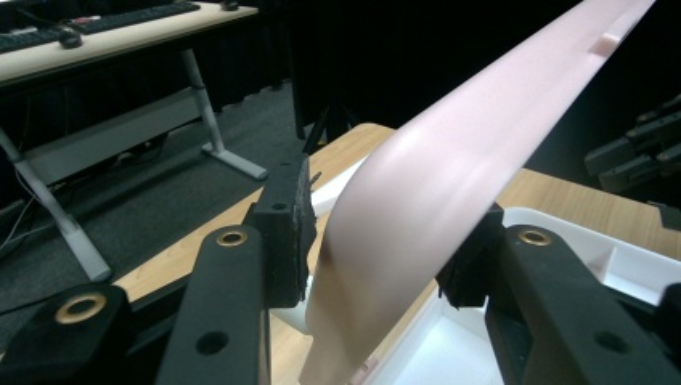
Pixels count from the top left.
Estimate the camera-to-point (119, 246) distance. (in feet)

4.7

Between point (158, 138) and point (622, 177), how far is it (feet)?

7.2

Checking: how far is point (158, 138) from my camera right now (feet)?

6.7

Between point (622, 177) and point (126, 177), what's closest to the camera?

point (622, 177)

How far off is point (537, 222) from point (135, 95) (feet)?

6.9

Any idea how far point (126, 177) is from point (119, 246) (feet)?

1.8

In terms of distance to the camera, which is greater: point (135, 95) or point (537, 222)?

point (135, 95)

